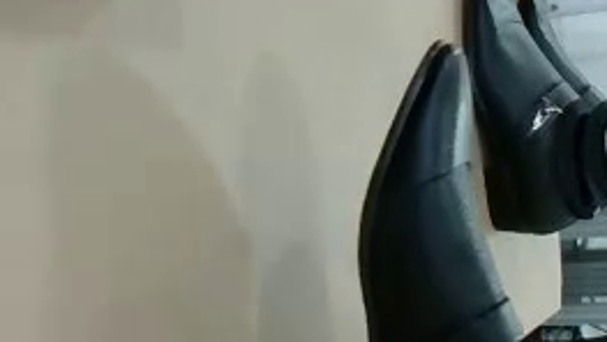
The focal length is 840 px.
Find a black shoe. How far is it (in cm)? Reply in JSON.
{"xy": [529, 114], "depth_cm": 75.8}
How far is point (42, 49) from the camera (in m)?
0.369
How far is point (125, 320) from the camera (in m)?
0.411
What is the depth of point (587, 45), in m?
3.551
